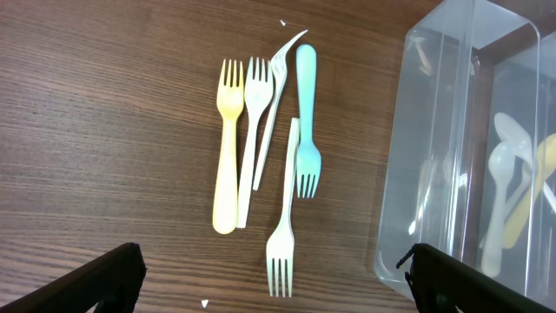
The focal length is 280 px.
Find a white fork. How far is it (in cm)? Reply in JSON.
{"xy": [259, 83], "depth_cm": 26.7}
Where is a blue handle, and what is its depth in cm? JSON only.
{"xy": [306, 60], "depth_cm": 29.1}
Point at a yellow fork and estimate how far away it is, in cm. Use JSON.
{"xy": [230, 89], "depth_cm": 26.9}
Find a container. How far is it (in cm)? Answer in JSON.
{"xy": [478, 73], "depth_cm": 35.7}
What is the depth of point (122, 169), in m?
0.241
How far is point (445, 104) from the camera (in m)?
0.245
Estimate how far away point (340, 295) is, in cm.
27.8
